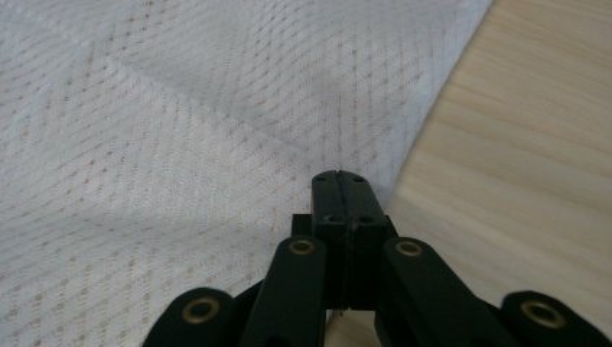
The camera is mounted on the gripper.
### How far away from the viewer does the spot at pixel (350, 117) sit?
About 15.4 cm.

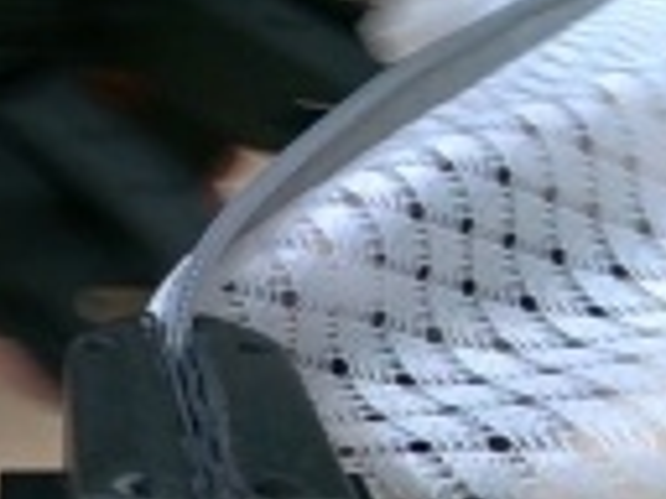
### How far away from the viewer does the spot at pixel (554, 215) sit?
About 17.6 cm.

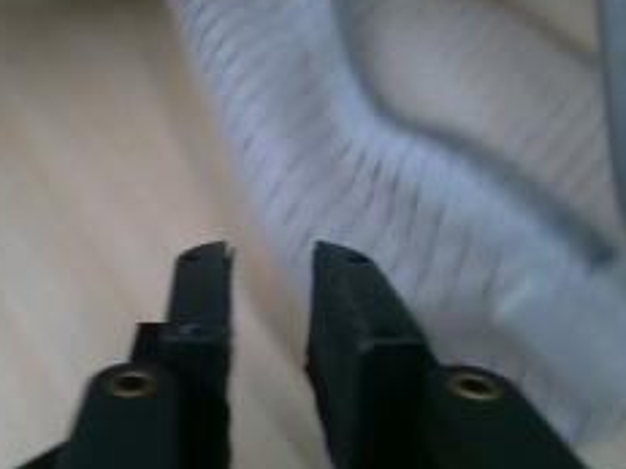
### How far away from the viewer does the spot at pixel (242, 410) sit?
About 13.1 cm.

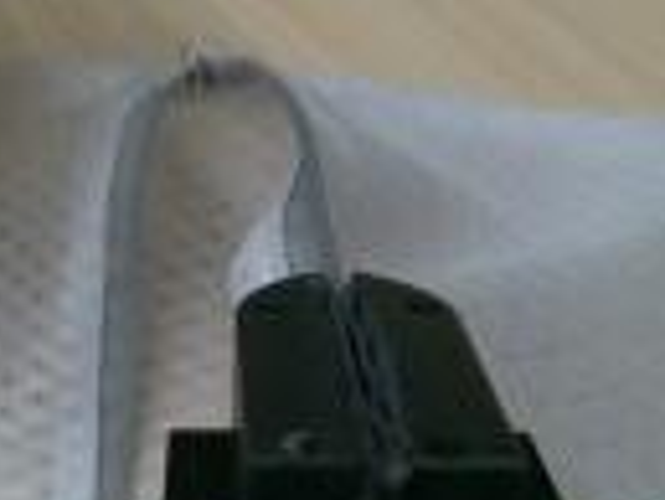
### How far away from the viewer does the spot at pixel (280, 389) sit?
About 8.8 cm.

